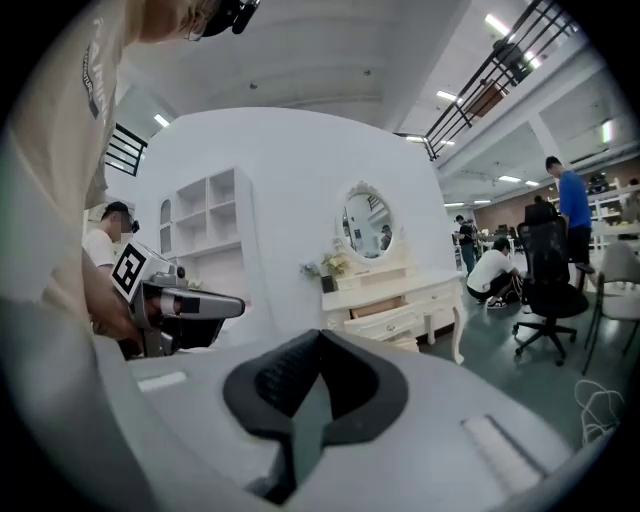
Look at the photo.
Prompt: Please determine how far apart the drawer near (385, 318) and pixel (230, 137) are. (in meters) Roughly is fine.
Response: 2.3 meters

Prompt: What's the camera depth reading for the drawer near (385, 318), in meters? Roughly is fine.
Response: 0.6 meters

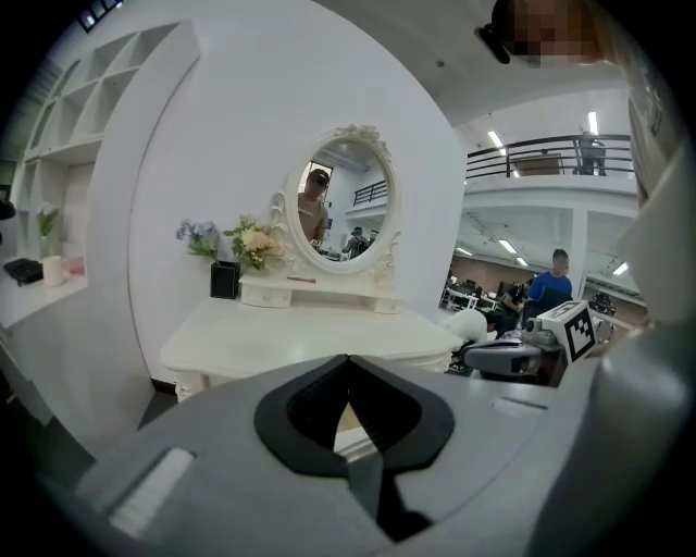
Prompt: Please determine how far apart pixel (255, 246) and pixel (323, 320) are. (in meters) Roughly is fine.
Response: 0.3 meters

Prompt: What's the camera depth reading for pixel (399, 282), in meters? Roughly is fine.
Response: 0.9 meters

